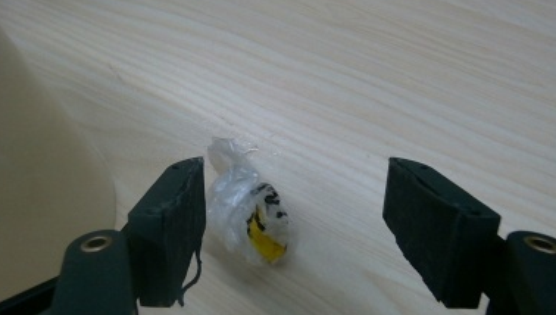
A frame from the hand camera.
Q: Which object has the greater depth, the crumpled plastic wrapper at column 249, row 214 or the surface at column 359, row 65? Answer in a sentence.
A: My answer is the surface at column 359, row 65.
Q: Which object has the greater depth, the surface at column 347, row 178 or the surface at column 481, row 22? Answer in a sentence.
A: My answer is the surface at column 481, row 22.
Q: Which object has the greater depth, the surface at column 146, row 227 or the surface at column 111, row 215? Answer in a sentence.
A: My answer is the surface at column 111, row 215.
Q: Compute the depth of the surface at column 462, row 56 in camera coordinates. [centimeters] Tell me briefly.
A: Maybe 23 centimetres.
